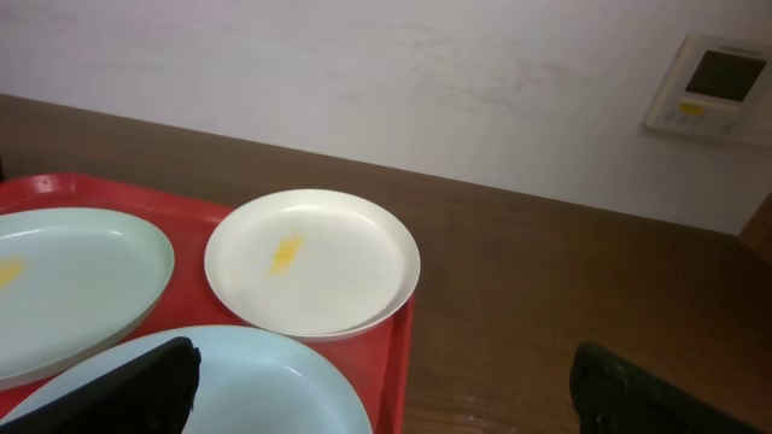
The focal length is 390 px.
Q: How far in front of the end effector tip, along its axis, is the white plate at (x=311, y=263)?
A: 23.9 centimetres.
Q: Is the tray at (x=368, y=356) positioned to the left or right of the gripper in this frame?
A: Left.
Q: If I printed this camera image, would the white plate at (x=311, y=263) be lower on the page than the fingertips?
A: No.
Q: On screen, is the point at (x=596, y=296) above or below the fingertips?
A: Above.
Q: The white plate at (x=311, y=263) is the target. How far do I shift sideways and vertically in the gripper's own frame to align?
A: Left: 6.7 centimetres, down: 12.0 centimetres.
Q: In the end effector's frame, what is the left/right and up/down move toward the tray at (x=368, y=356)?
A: Left: 1.2 centimetres, down: 14.8 centimetres.
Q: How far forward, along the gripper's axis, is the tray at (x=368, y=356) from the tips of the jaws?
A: 15.2 centimetres.
